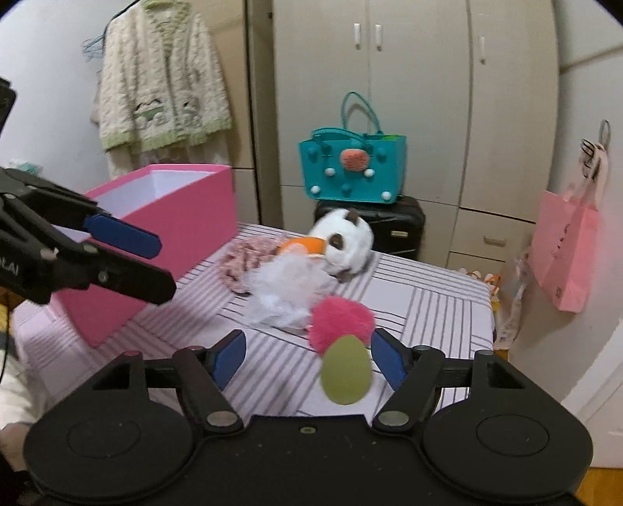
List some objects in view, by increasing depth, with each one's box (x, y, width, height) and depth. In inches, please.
- green egg-shaped object: [320, 335, 53, 70]; 7.8 in
- pink fluffy ball: [308, 296, 67, 59]; 9.4 in
- white plastic bag: [244, 250, 93, 79]; 10.3 in
- panda plush toy: [308, 209, 66, 71]; 12.4 in
- pink scrunchie: [219, 235, 68, 59]; 12.5 in
- pink box: [51, 164, 187, 183]; 13.4 in
- beige wardrobe: [274, 0, 284, 272]; 27.8 in
- cream knit cardigan: [99, 0, 133, 152]; 32.3 in
- black suitcase: [315, 196, 111, 64]; 33.5 in
- white plastic bag: [493, 253, 39, 97]; 34.8 in

